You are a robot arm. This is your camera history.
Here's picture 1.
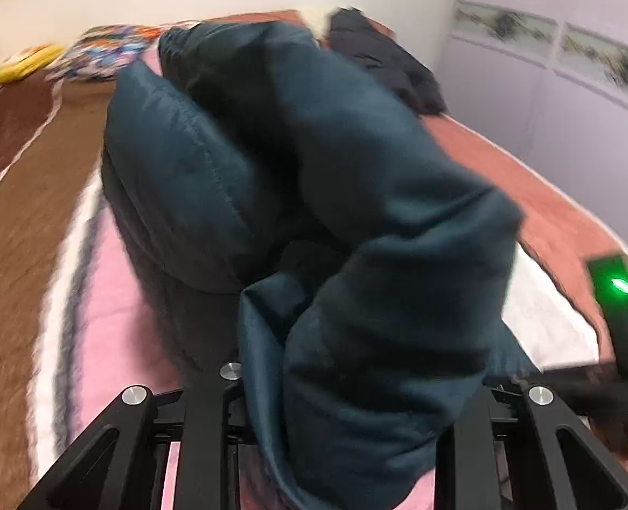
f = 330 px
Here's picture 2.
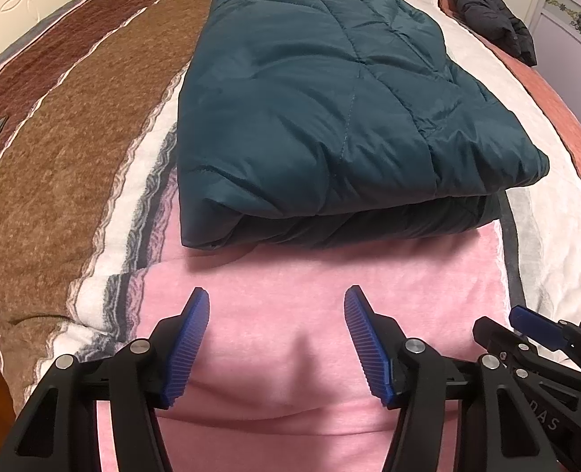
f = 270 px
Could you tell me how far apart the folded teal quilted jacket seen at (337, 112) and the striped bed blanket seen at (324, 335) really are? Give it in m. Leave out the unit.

0.151

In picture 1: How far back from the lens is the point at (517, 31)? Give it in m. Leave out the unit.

1.205

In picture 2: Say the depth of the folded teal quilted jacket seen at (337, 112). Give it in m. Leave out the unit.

0.133

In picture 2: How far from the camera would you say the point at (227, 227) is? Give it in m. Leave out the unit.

0.151

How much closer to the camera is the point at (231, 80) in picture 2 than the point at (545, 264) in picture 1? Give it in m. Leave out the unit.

0.341

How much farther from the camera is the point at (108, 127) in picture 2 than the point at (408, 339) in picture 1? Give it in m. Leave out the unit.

0.197

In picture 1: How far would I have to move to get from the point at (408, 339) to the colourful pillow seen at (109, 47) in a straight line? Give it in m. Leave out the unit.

1.392

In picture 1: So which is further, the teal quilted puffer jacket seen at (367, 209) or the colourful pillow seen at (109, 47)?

colourful pillow

